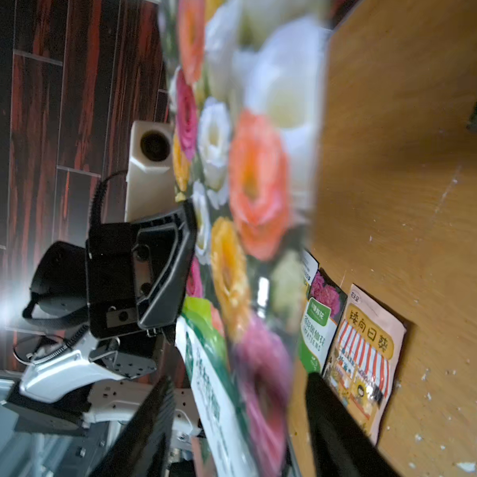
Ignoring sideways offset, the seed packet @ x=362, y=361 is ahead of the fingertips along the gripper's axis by 15.2 centimetres.
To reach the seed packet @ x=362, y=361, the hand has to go right.
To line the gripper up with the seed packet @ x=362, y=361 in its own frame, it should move 14.6 centimetres right and 16.8 centimetres down.
